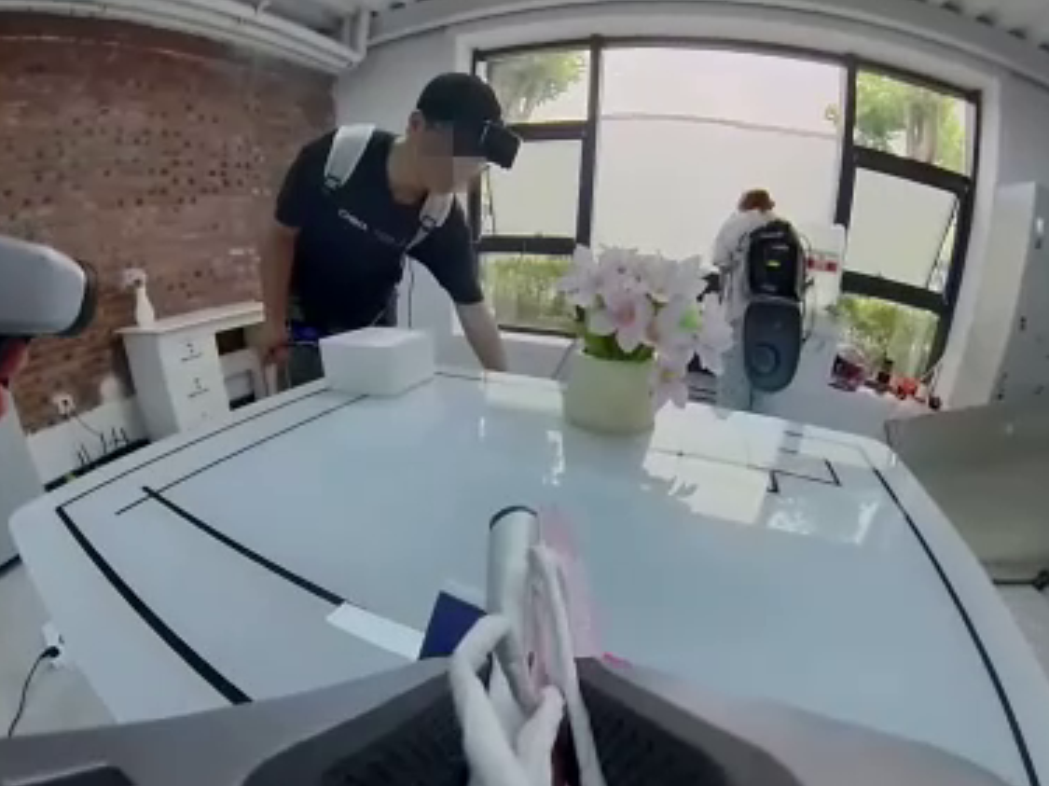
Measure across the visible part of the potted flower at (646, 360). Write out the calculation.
True size ≈ 17.8 cm
Edges: (646, 255), (646, 426)
Apparent size = 426 - 255 = 171 px
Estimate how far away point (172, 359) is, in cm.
169.3
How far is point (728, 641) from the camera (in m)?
0.207
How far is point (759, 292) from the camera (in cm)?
184.3
